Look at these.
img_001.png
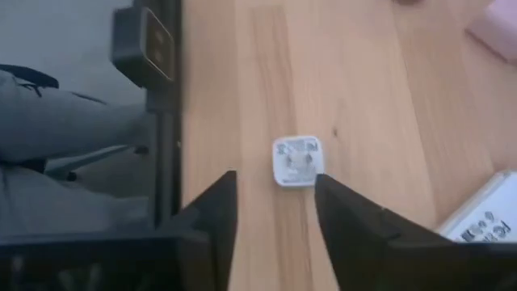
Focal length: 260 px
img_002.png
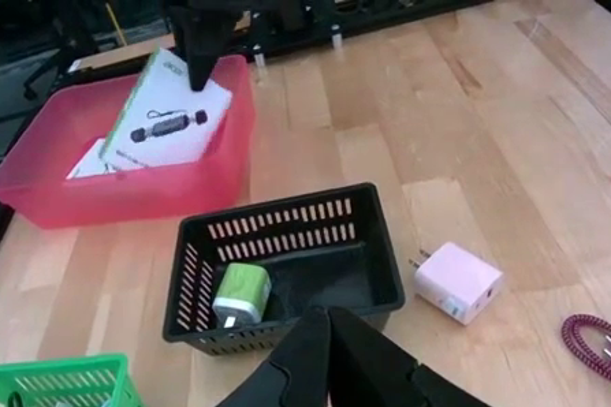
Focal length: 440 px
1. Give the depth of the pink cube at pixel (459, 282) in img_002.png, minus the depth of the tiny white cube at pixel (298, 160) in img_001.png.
0.125 m.
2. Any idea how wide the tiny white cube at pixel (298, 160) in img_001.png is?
Around 0.033 m.
